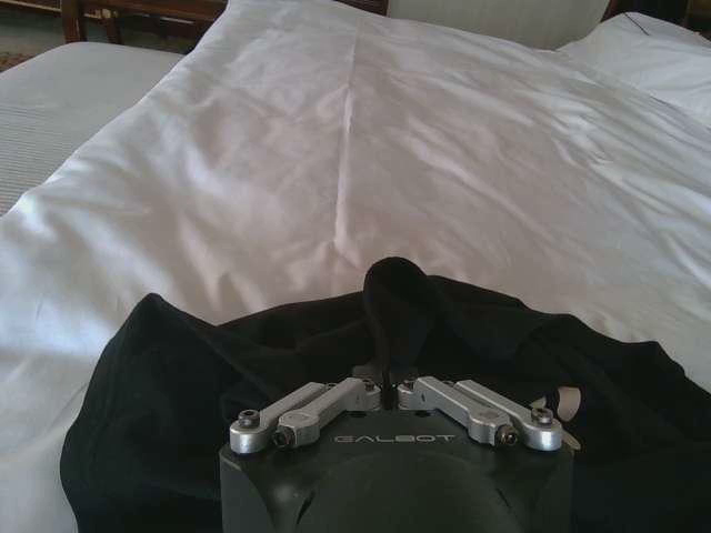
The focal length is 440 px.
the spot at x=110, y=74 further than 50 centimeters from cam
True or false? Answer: True
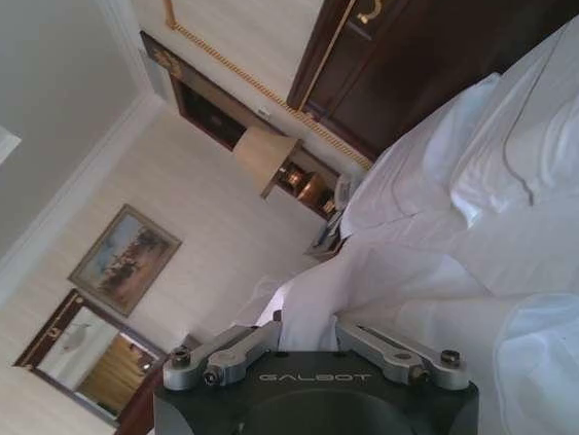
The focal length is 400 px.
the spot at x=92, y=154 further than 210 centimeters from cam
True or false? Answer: True
